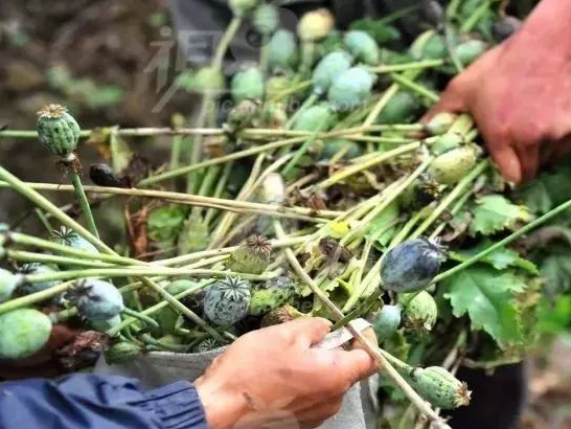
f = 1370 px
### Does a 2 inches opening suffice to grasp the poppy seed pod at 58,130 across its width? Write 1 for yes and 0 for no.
1

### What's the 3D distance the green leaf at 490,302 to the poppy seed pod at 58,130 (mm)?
305 millimetres

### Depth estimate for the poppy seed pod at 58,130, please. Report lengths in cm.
77.3 centimetres

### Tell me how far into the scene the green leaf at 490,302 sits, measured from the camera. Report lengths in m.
0.888 metres

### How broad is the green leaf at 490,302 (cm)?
6.1 centimetres

